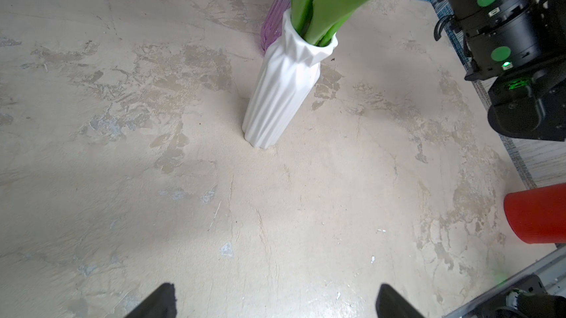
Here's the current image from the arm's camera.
(1) What side-to-side motion aligns the claw with the white vase?
Solution: right by 1.1 centimetres
(2) Robot self-check: advance 25 centimetres in gripper direction; still short of the white vase? (Y/N)
Solution: N
(3) Which way, up or down in the wrist camera picture, should the jaws move so they point straight at the white vase?
Solution: up
